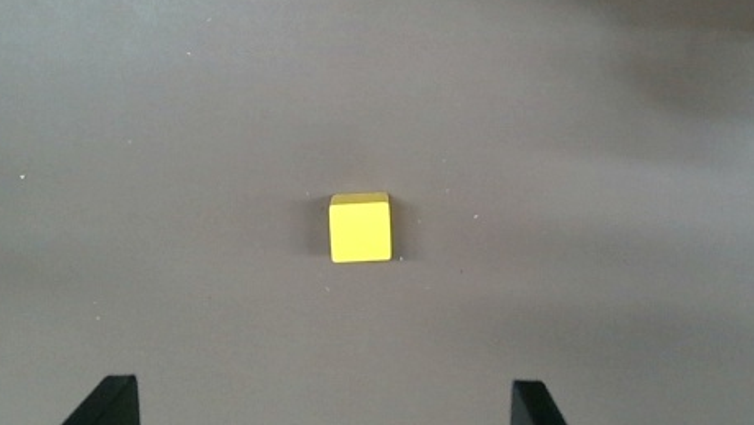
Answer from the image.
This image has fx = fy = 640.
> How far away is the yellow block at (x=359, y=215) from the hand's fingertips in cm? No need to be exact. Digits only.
36
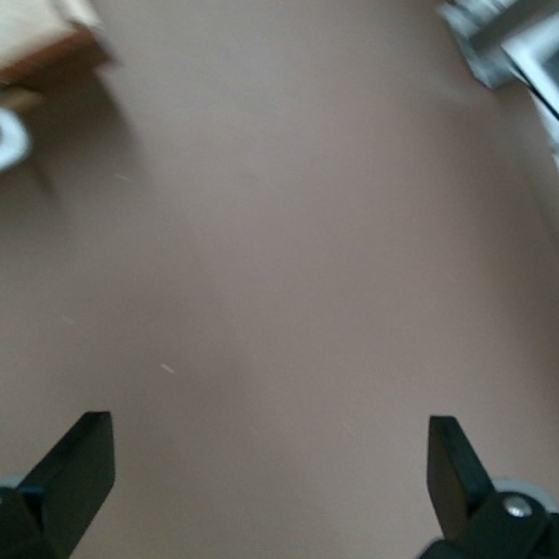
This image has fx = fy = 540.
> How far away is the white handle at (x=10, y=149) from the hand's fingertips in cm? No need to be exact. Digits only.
29
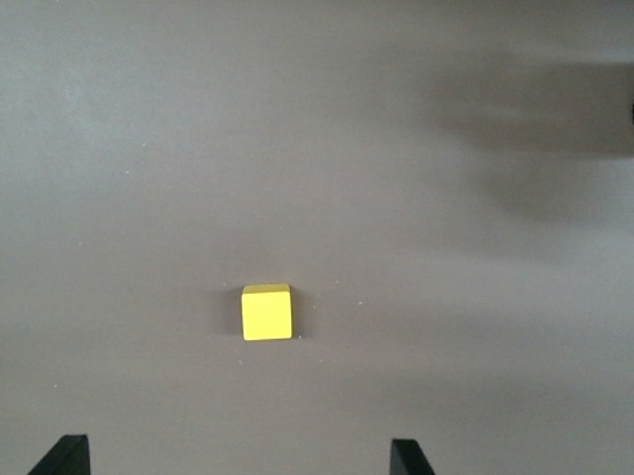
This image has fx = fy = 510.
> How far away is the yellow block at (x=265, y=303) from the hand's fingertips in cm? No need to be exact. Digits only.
36
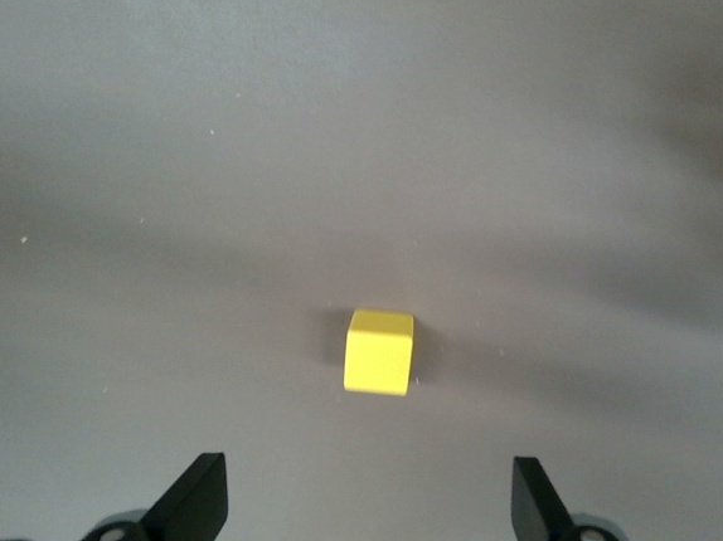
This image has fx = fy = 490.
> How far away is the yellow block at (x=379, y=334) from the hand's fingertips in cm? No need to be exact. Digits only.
21
